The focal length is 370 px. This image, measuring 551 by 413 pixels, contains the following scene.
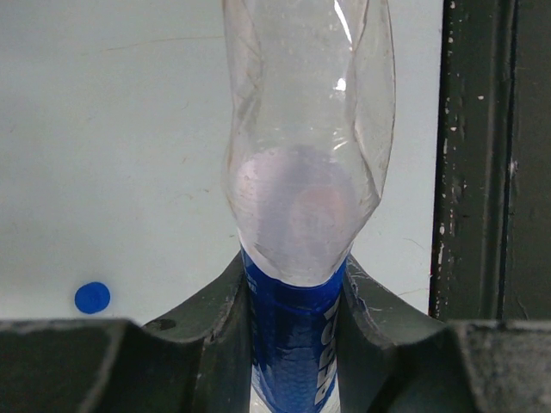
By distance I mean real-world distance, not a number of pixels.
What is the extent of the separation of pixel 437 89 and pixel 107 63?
326mm

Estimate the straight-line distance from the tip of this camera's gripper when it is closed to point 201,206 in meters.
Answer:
0.23

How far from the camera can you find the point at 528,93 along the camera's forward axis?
1.054ft

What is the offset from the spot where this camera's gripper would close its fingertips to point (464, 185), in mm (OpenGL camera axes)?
(168, 38, -184)

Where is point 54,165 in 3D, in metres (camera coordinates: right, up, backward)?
(-0.222, 0.041, -0.390)

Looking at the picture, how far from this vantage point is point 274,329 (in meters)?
0.10

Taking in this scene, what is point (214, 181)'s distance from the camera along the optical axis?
36.7 cm

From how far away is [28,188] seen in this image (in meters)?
0.39

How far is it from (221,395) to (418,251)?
1.010ft

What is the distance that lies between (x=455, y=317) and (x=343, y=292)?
0.29 m

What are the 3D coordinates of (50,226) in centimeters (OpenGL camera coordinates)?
(-22.7, -2.1, -39.1)

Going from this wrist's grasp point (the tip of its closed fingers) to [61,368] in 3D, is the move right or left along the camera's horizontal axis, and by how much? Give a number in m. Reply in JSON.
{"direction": "left", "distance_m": 0.028}

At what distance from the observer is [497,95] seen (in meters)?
0.33

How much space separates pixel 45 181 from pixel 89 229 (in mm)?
67

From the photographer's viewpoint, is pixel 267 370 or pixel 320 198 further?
pixel 267 370

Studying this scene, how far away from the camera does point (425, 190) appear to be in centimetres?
34.0

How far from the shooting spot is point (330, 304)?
99 millimetres

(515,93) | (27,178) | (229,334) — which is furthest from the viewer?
(27,178)

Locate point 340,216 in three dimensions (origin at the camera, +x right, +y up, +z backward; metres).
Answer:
(0.015, -0.002, -0.085)

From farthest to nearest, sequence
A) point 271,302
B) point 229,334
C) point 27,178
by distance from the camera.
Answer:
point 27,178 → point 271,302 → point 229,334

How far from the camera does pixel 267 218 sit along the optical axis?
0.09 meters

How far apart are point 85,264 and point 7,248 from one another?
0.281 feet

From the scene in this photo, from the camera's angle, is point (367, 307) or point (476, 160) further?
point (476, 160)

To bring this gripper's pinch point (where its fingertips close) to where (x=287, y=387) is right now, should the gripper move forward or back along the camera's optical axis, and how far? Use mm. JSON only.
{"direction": "back", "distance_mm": 32}

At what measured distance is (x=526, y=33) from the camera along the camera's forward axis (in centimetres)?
32.2

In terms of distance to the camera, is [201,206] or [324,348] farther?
[201,206]

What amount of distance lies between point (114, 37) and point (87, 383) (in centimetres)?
41.7
